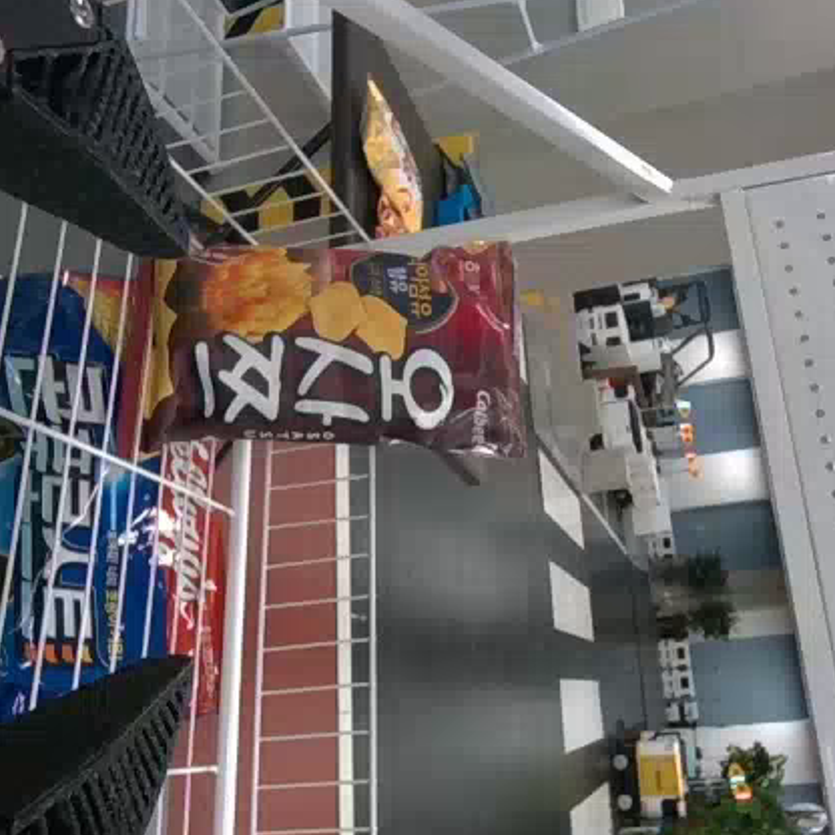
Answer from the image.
- More than 30 cm wide: is that true of the snack bag at (284, 346)?
A: No B: Yes
- A
